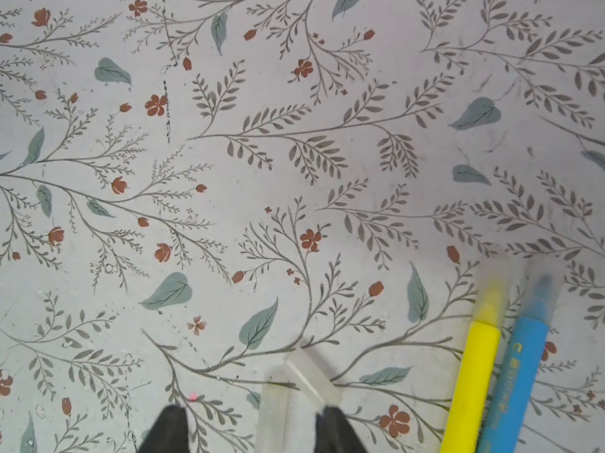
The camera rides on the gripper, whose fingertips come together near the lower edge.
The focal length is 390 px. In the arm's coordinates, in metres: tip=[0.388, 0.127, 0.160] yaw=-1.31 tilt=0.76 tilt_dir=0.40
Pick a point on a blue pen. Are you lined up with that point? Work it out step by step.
Blue pen: at (545, 268)
Spot straight below the gripper: (283, 374)
Offset right in the image ~ 0.149 m
Offset up in the image ~ 0.057 m
Image right, in the arm's axes = (cos(yaw), sin(yaw)) = (cos(-1.31), sin(-1.31)) = (0.258, -0.966)
Image up, in the arm's axes = (-sin(yaw), cos(yaw)) = (0.966, 0.258)
Move = offset right * image right + offset up * image up = 0.149 * (0.258, -0.966) + 0.057 * (0.966, 0.258) = (0.094, -0.129) m
Goal = tip + move = (0.388, 0.127) + (0.094, -0.129) = (0.482, -0.002) m
Distance to move = sqrt(0.094**2 + (-0.129)**2) = 0.160 m
Lined up (within 0.02 m)? 0.160 >= 0.02, so no
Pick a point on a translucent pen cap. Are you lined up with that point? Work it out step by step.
Translucent pen cap: at (495, 270)
Spot straight below the gripper: (283, 374)
Offset right in the image ~ 0.125 m
Offset up in the image ~ 0.056 m
Image right, in the arm's axes = (cos(yaw), sin(yaw)) = (cos(-1.31), sin(-1.31)) = (0.258, -0.966)
Image up, in the arm's axes = (-sin(yaw), cos(yaw)) = (0.966, 0.258)
Move = offset right * image right + offset up * image up = 0.125 * (0.258, -0.966) + 0.056 * (0.966, 0.258) = (0.086, -0.106) m
Goal = tip + move = (0.388, 0.127) + (0.086, -0.106) = (0.474, 0.021) m
Distance to move = sqrt(0.086**2 + (-0.106)**2) = 0.136 m
Lined up (within 0.02 m)? 0.136 >= 0.02, so no
